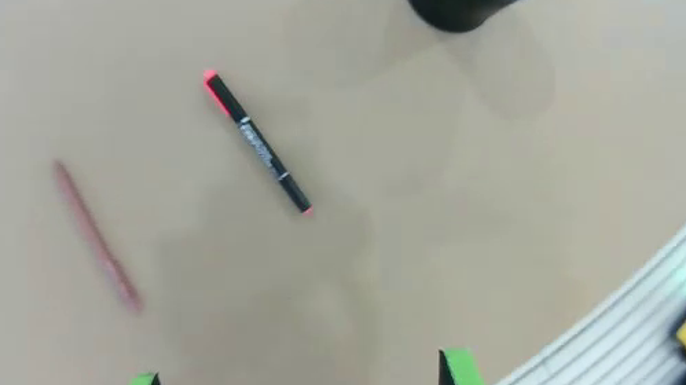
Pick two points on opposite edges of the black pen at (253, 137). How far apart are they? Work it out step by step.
Real span ≈ 13.9 cm
Edges: (205, 72), (310, 213)
Span in pixels = sqrt((310 - 205)^2 + (213 - 72)^2) = 176 px
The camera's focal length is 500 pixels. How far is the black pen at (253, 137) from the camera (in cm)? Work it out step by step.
Distance = focal length * real span / span in pixels = 500 * 13.9 / 176 = 39.5 cm
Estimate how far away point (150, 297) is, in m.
0.40
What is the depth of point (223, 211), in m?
0.39
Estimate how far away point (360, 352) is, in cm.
41.4
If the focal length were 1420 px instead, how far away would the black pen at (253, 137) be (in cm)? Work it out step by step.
Distance = focal length * real span / span in pixels = 1420 * 13.9 / 176 = 112.1 cm
